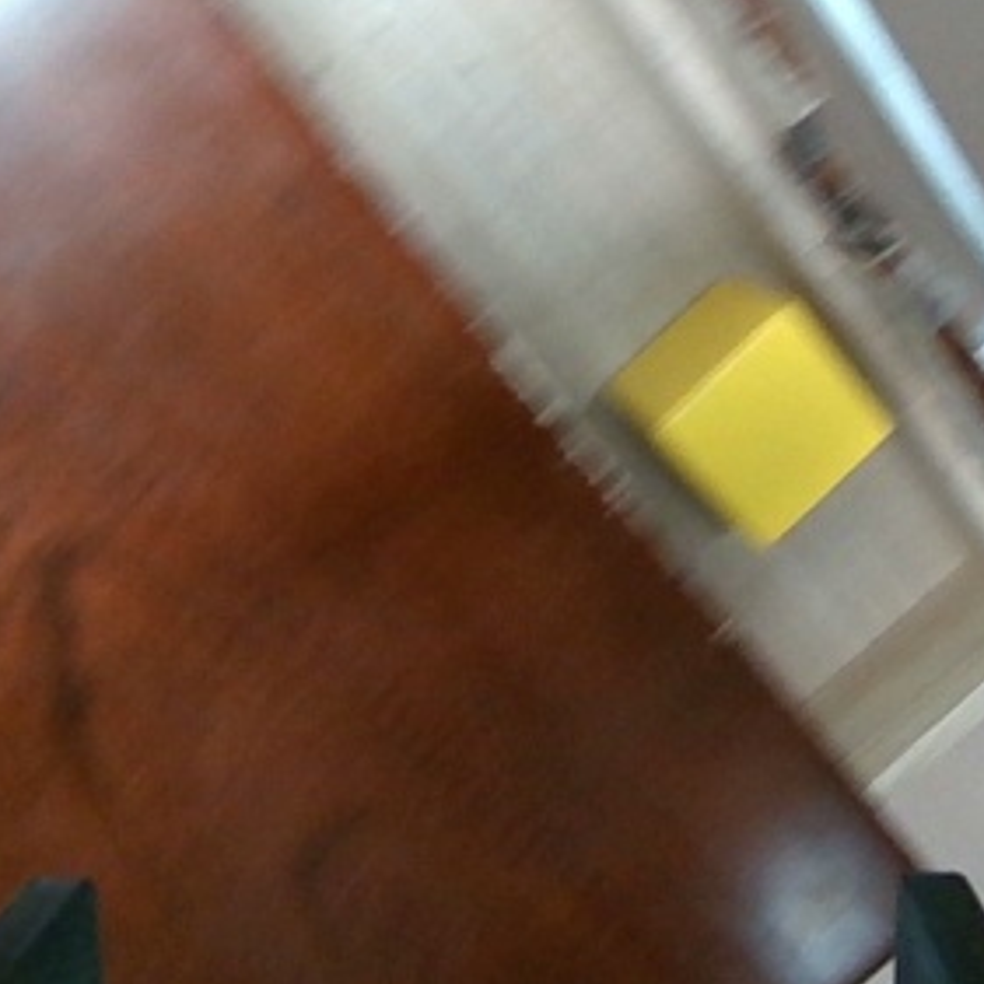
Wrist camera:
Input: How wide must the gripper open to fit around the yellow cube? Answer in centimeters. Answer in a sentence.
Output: For the yellow cube, the width is 6.5 centimetres.
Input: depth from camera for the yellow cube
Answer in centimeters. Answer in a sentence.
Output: In camera coordinates, the yellow cube has a depth of 35.5 centimetres.
